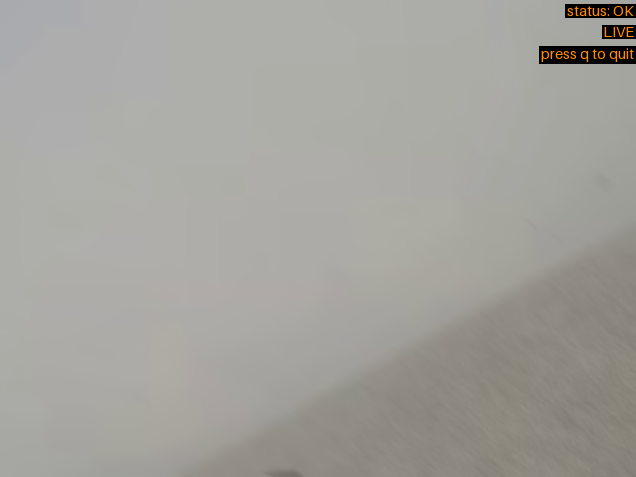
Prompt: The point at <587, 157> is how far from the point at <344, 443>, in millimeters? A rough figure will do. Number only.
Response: 332

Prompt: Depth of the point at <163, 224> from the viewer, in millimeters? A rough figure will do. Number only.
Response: 646

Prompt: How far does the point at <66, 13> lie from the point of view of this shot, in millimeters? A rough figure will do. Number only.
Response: 589

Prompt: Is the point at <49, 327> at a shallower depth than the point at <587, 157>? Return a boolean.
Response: false

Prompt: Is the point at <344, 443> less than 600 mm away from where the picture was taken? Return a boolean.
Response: true

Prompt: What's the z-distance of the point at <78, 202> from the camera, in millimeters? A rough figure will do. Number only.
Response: 647

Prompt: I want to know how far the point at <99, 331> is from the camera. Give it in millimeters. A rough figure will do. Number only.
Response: 693

